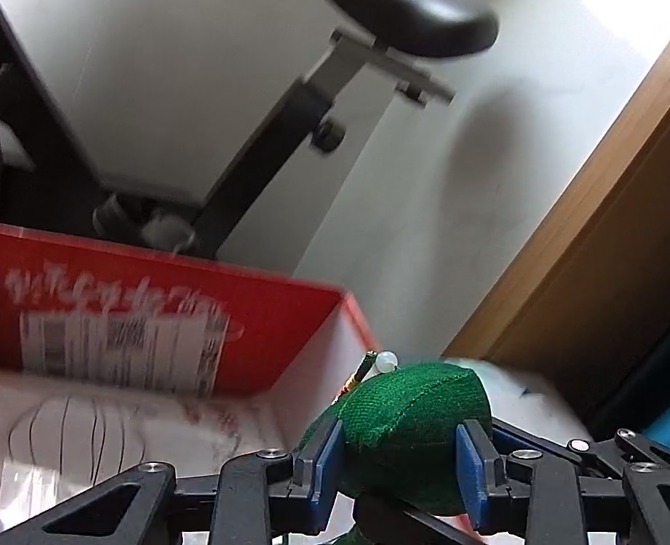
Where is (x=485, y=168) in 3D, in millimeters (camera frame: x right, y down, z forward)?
(213, -150, 742)

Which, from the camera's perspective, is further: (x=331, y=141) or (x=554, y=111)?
(x=331, y=141)

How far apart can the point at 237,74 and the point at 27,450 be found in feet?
2.783

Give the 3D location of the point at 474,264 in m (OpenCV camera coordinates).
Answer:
(0.187, -0.012, 0.715)

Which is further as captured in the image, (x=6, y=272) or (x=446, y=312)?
(x=446, y=312)

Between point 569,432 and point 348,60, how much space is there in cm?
55.9

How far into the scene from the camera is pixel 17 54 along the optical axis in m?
0.582

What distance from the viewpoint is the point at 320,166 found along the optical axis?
3.649 feet

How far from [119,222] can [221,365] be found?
30.2cm

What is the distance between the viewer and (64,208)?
28.53 inches

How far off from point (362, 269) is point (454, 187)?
26.0 cm

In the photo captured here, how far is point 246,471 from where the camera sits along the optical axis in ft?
0.303

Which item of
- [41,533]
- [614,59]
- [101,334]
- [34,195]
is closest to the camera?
[41,533]

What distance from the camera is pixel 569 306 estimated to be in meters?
0.619

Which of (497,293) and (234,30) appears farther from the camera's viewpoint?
(234,30)

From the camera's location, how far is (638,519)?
6.8 centimetres

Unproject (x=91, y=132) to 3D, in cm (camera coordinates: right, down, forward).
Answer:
(-46.5, -26.6, 93.1)

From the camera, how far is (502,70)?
0.759 metres

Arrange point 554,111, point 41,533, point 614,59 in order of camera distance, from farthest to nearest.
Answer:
point 554,111 → point 614,59 → point 41,533

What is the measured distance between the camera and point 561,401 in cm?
62.4

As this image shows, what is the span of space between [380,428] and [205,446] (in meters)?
0.185

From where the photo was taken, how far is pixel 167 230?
628 mm

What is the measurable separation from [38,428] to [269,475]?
201 millimetres
